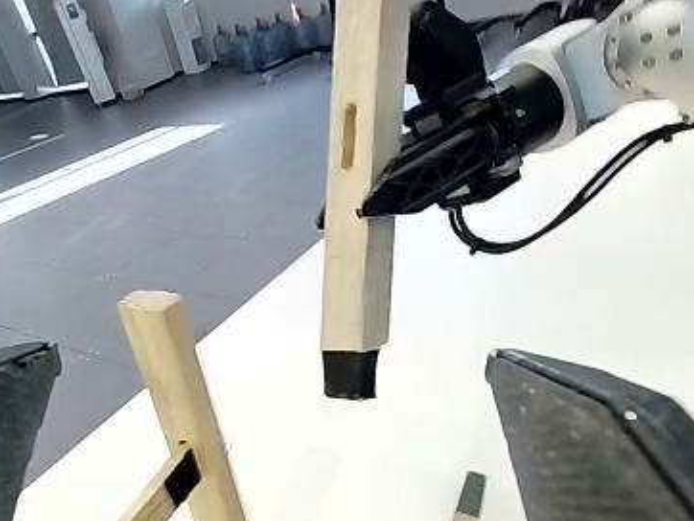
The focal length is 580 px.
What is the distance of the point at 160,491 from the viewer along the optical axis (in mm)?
275

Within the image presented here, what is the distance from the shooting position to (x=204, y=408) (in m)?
0.290

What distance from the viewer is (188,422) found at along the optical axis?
287mm

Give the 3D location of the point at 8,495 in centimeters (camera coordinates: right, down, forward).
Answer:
(-5.0, 3.4, 7.7)

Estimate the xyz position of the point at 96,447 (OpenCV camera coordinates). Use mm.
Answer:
(-255, 190, 552)

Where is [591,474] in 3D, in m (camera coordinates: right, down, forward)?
(0.030, 0.026, 0.071)

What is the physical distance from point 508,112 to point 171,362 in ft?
0.772

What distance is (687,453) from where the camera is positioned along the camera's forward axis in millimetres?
62

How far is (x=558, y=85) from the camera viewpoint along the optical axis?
14.77 inches

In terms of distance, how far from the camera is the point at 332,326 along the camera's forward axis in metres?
0.336

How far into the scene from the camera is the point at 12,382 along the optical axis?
3.22 inches

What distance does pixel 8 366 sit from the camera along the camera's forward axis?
81 mm

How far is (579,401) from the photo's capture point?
0.246 feet
